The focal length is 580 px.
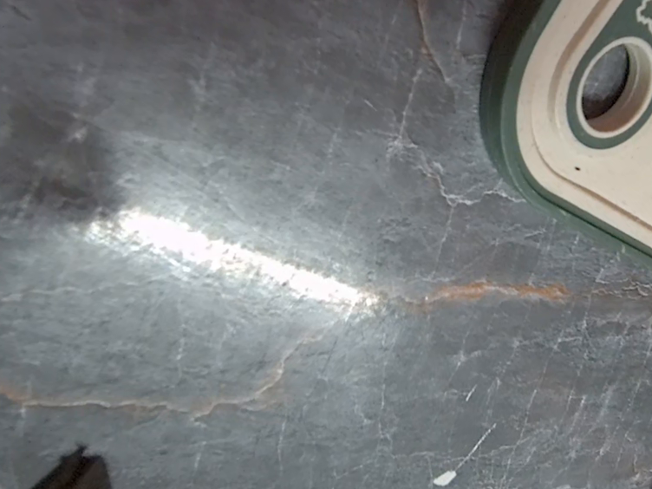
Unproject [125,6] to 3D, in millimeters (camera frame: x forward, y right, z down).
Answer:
(115, -40, -45)

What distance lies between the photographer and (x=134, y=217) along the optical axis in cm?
13.8

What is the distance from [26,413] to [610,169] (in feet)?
0.544

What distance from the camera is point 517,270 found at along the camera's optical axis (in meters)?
0.183

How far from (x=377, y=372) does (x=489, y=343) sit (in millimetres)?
40

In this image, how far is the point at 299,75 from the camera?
131 millimetres

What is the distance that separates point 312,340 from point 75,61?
0.302 feet

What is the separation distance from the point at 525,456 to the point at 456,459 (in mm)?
33

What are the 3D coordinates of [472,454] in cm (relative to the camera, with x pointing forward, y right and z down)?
(22.0, 5.4, 7.0)

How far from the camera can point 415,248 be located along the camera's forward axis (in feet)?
0.545

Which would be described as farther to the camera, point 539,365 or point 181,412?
point 539,365

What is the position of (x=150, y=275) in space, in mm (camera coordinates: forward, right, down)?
(146, -41, 6)

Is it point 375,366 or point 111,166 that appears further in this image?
point 375,366

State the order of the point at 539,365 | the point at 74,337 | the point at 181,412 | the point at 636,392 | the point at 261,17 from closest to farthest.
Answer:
1. the point at 261,17
2. the point at 74,337
3. the point at 181,412
4. the point at 539,365
5. the point at 636,392

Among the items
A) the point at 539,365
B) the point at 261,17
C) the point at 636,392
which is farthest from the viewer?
the point at 636,392

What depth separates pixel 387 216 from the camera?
158mm

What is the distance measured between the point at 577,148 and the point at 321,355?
9.1 cm

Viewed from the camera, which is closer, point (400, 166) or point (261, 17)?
point (261, 17)

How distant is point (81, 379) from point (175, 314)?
0.086 ft

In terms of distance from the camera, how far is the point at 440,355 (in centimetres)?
19.0

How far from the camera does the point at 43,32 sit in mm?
113

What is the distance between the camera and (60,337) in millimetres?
147

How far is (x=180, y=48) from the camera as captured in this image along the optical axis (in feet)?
0.399
